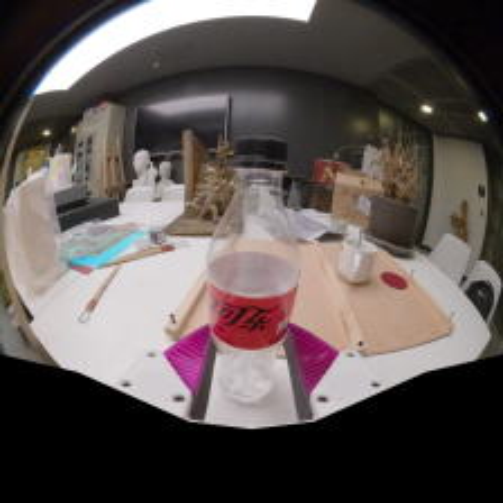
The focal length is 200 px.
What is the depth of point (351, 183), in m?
0.899
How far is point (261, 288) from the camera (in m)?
0.094
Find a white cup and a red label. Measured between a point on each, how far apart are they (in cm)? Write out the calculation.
White cup: at (355, 266), depth ≈ 37.2 cm
Red label: at (239, 322), depth ≈ 10.1 cm
Gap across the image ≈ 22.4 cm
Depth gap = 37.2 - 10.1 = 27.1 cm
Distance = √(gap across the image² + depth gap²) = √(22.4² + 27.1²) = 35.2 cm
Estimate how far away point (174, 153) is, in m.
2.316
